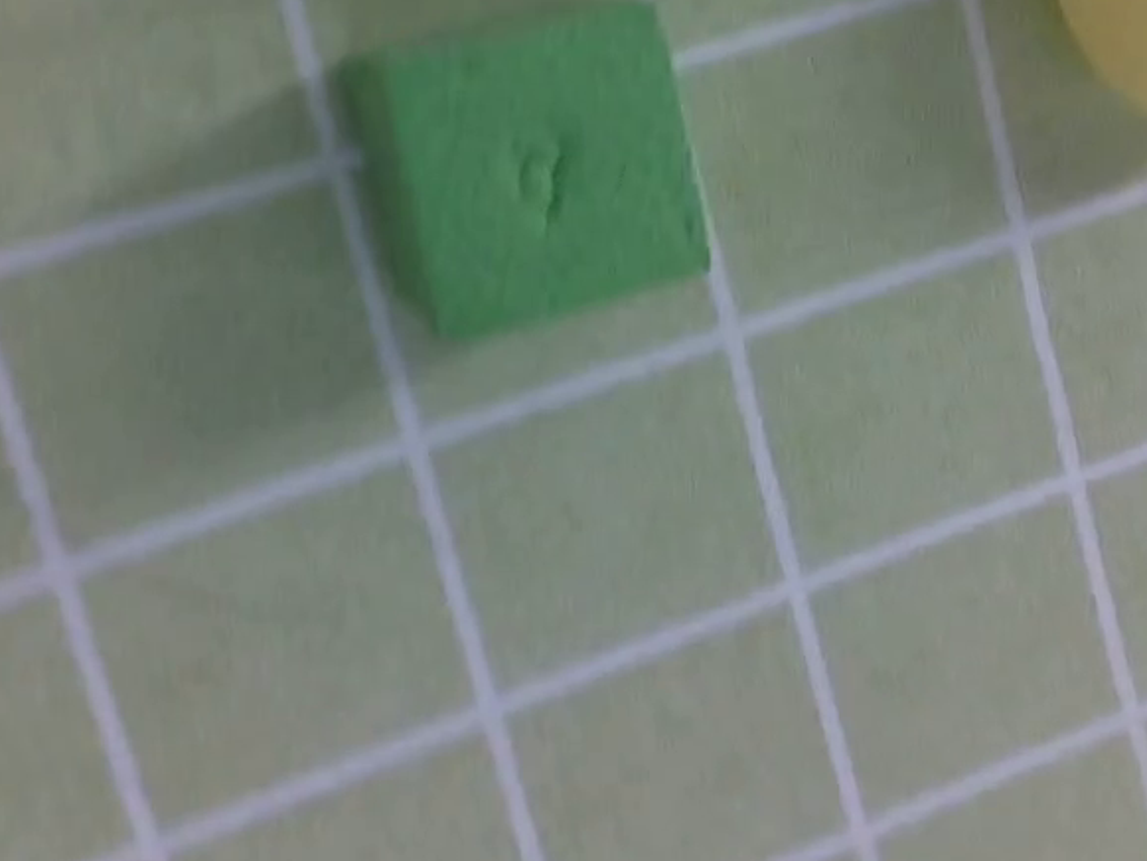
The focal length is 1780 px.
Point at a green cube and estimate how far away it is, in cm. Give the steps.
Location: (516, 115)
Edge pixels: (495, 27), (562, 312)
Size in pixels = √((562 − 495)² + (312 − 27)²) = 293 px
True size ≈ 3.5 cm
Depth = focal length × true size ÷ size in pixels = 1780 × 3.5 ÷ 293 = 21.3 cm
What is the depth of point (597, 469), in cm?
25.0
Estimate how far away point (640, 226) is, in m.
0.213
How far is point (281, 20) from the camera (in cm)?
23.1
